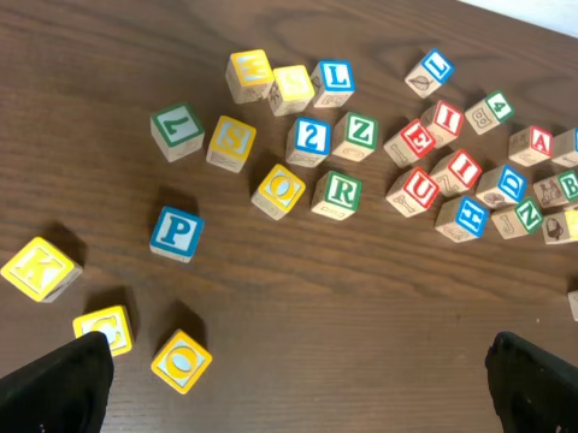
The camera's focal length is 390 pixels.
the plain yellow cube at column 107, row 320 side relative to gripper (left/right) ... Left.
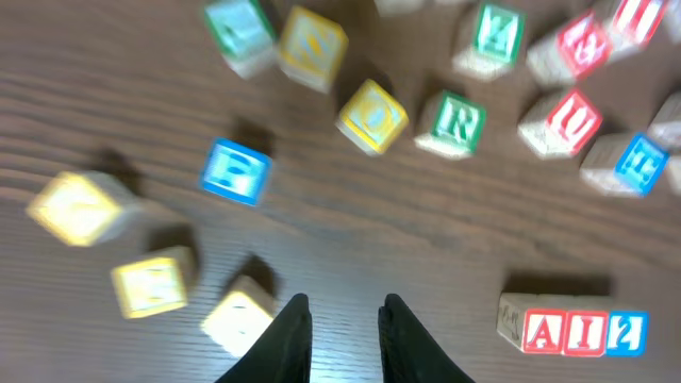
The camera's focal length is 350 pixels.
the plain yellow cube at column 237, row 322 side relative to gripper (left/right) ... Left.
